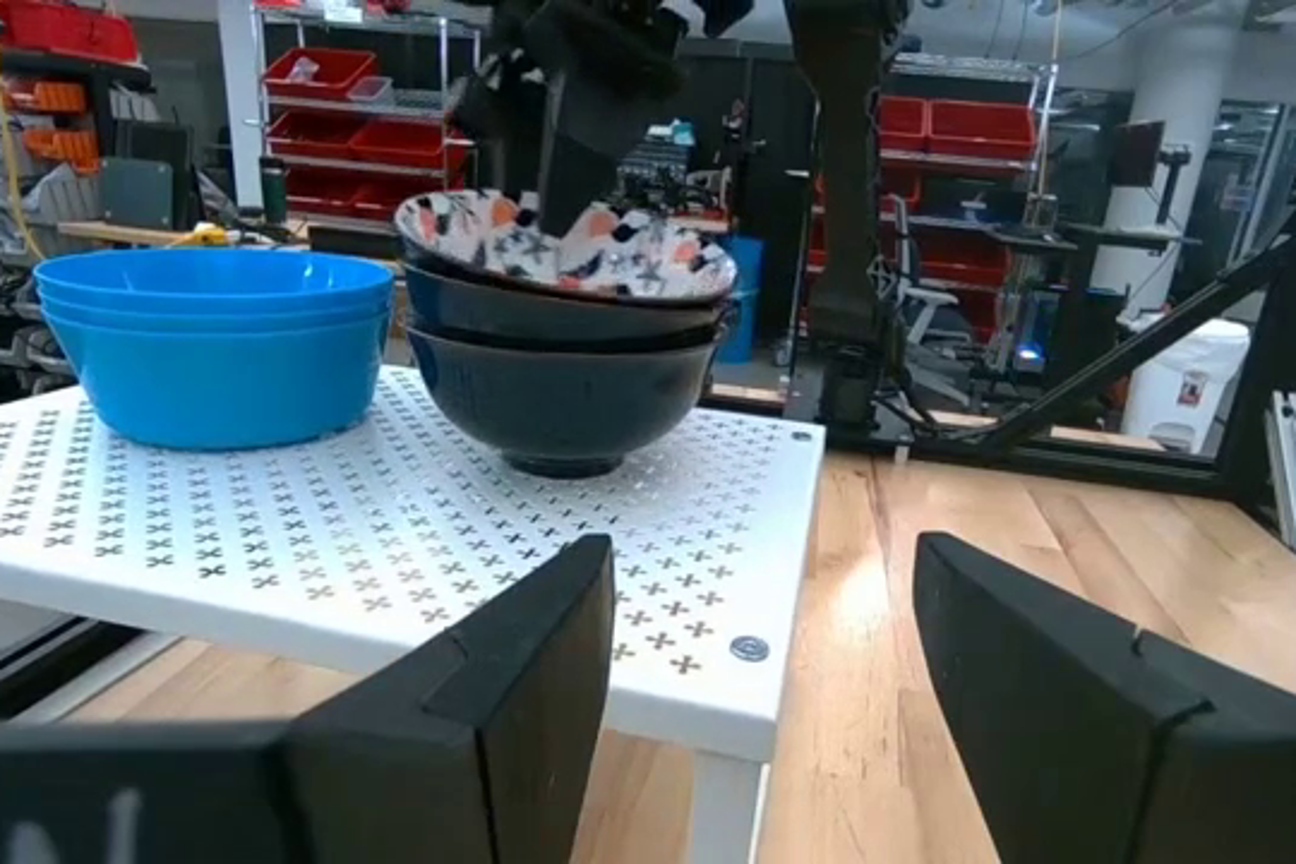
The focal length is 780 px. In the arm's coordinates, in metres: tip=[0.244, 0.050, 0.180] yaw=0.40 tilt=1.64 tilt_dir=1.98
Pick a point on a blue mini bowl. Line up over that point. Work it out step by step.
Blue mini bowl: at (94, 315)
Spot straight below the gripper: below the picture
Offset right in the picture ≈ -0.210 m
Offset up in the picture ≈ 0.153 m
Picture right, in the arm's axes = (cos(yaw), sin(yaw)) = (cos(0.40), sin(0.40)) = (0.921, 0.389)
Picture up, in the arm's axes = (-sin(yaw), cos(yaw)) = (-0.389, 0.921)
Move = offset right * picture right + offset up * picture up = -0.210 * (0.921, 0.389) + 0.153 * (-0.389, 0.921) = (-0.253, 0.059) m
Target = tip + move = (0.244, 0.050) + (-0.253, 0.059) = (-0.009, 0.109) m
Length of the move = sqrt((-0.253)^2 + 0.059^2) = 0.260 m
Lined up to begin with (within 0.02 m)? 0.260 >= 0.02, so no
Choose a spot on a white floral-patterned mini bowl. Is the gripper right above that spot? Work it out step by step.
White floral-patterned mini bowl: at (627, 255)
Spot straight below the gripper: below the picture
Offset right in the picture ≈ -0.044 m
Offset up in the picture ≈ 0.220 m
Picture right, in the arm's axes = (cos(yaw), sin(yaw)) = (cos(0.40), sin(0.40)) = (0.921, 0.389)
Picture up, in the arm's axes = (-sin(yaw), cos(yaw)) = (-0.389, 0.921)
Move = offset right * picture right + offset up * picture up = -0.044 * (0.921, 0.389) + 0.220 * (-0.389, 0.921) = (-0.126, 0.186) m
Target = tip + move = (0.244, 0.050) + (-0.126, 0.186) = (0.118, 0.236) m
Length of the move = sqrt((-0.126)^2 + 0.186^2) = 0.225 m
Lined up (within 0.02 m)? 0.225 >= 0.02, so no
